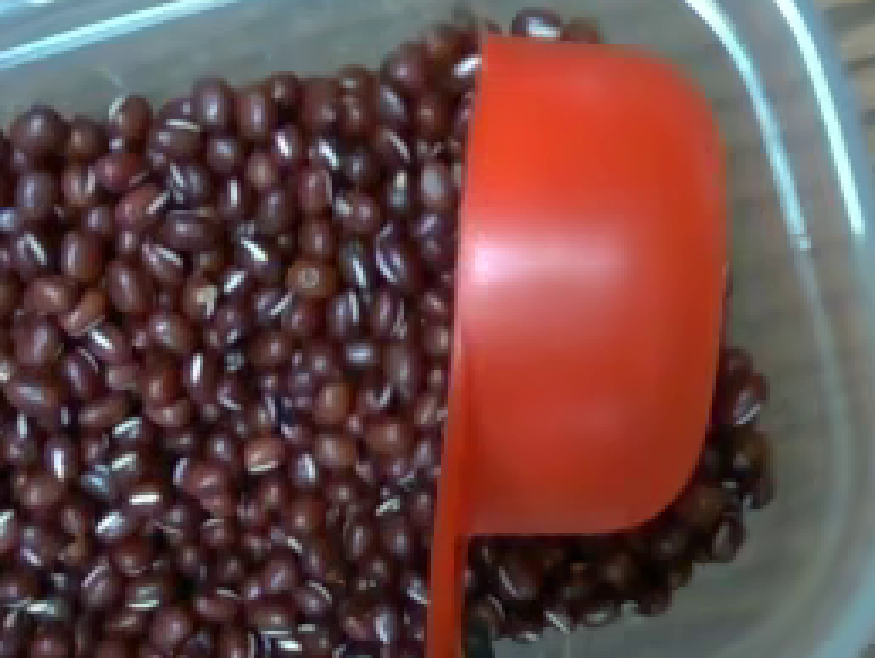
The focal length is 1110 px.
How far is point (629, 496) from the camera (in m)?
0.130
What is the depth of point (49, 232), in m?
0.157
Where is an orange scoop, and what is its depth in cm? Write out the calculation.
Pixel: (598, 205)
Endpoints: (454, 364), (711, 385)
Size in the image = sqrt((711 - 454)^2 + (385 - 364)^2) = 258 px
Physical size: about 2.9 cm
Distance from the camera = focal length * physical size / size in the image = 1110 * 2.9 / 258 = 12.5 cm
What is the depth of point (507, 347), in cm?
11.9
